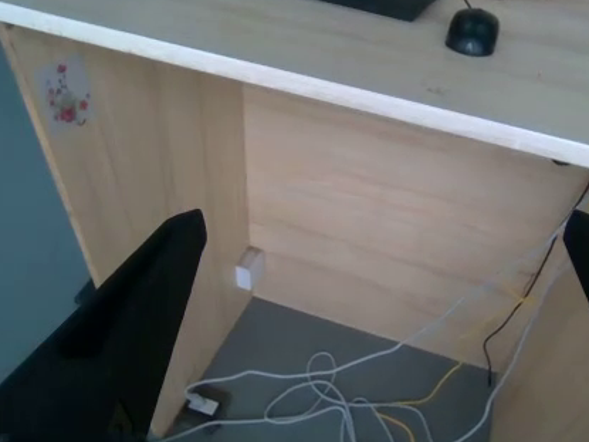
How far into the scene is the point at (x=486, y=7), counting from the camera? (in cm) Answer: The depth is 56.5 centimetres.
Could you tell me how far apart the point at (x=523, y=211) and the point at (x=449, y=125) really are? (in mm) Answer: It comes to 586 millimetres.
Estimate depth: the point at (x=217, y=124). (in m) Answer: It's about 0.870 metres away.
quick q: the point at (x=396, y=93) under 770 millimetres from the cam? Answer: yes
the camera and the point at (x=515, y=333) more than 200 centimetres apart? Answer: no
